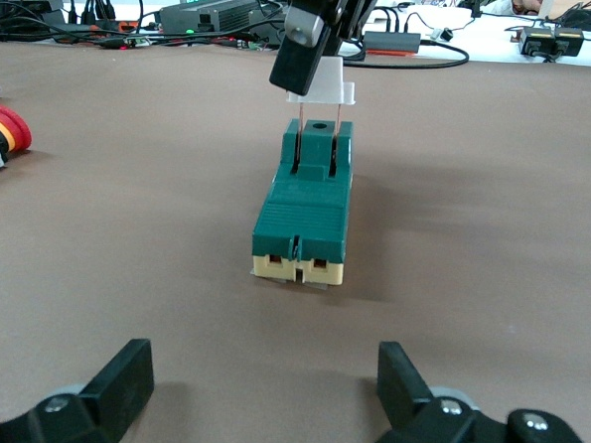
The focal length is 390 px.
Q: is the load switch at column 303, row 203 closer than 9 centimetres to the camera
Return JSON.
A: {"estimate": false}
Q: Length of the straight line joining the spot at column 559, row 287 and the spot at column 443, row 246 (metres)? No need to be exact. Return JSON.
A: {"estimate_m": 0.06}
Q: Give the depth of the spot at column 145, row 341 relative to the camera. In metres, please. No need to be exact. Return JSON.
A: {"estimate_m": 0.15}
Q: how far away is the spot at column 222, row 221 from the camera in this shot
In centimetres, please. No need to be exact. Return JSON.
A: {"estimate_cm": 24}
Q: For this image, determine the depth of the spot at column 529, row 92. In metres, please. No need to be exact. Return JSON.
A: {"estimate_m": 0.45}
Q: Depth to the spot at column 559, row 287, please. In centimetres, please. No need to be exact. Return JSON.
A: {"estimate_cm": 19}
